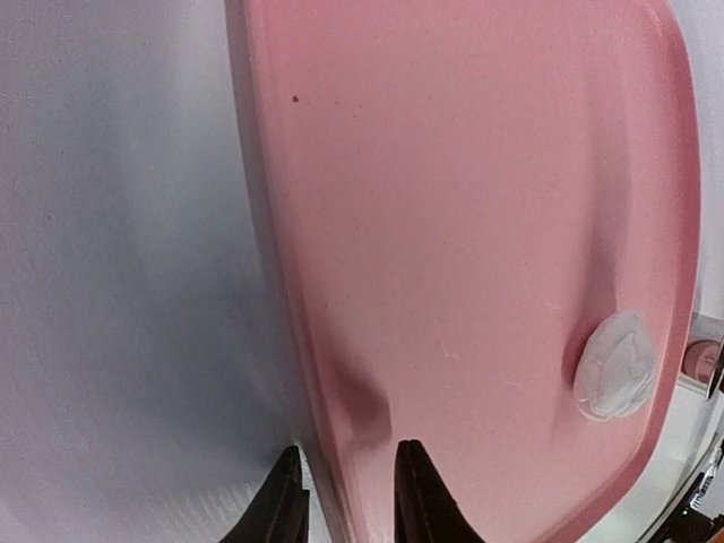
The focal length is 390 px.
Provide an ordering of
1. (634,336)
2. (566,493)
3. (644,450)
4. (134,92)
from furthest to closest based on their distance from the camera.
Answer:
(644,450)
(566,493)
(634,336)
(134,92)

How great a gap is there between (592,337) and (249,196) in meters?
0.13

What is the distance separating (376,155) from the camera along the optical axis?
0.09 meters

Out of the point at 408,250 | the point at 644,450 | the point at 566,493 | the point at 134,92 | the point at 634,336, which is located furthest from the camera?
the point at 644,450

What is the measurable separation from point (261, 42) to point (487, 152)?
66 millimetres

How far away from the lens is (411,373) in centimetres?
10.3

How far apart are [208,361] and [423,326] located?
0.184ft

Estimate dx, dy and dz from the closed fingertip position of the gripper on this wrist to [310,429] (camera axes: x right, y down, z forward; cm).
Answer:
(-1.1, -0.9, 0.1)

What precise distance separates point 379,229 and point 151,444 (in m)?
0.08

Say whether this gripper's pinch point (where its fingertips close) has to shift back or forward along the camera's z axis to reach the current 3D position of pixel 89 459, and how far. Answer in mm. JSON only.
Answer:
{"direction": "back", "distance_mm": 20}

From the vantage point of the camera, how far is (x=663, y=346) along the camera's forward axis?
18.1cm

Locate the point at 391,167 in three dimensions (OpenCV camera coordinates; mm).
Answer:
(9, -23, 90)

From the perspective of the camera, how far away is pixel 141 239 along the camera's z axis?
72 millimetres

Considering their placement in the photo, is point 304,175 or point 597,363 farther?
point 597,363

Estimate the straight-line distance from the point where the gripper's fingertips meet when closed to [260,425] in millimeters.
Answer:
26

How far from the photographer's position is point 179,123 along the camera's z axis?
0.233 ft

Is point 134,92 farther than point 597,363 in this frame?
No

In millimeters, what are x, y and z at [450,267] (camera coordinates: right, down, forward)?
(27, 1, 102)

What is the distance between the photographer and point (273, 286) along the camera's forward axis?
8.5cm

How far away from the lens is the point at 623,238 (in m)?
0.14

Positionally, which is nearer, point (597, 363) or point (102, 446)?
point (102, 446)

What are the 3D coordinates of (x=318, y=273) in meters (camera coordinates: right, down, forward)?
(-0.008, 0.002, 0.087)

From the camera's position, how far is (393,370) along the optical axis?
0.10 metres

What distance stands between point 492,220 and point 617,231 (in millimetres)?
77

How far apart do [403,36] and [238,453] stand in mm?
114

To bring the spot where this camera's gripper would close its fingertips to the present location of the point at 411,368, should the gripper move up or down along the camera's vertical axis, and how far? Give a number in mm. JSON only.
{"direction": "up", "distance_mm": 23}

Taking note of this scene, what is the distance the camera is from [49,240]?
6.4 centimetres
